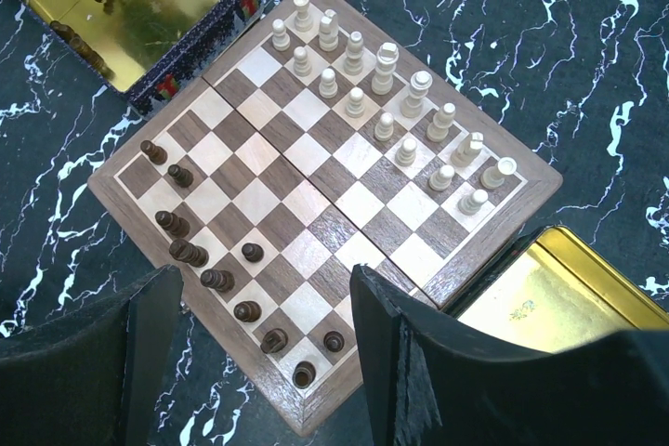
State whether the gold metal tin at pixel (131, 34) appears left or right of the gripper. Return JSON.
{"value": "left"}
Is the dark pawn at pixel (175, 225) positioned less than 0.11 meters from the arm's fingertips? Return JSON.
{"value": false}
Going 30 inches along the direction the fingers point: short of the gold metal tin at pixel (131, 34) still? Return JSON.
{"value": false}
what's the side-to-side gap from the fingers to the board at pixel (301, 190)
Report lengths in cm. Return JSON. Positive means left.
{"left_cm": -2.4}
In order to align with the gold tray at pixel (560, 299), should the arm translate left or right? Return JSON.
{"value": "right"}
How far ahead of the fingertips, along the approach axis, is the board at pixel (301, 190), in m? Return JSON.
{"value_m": 0.156}
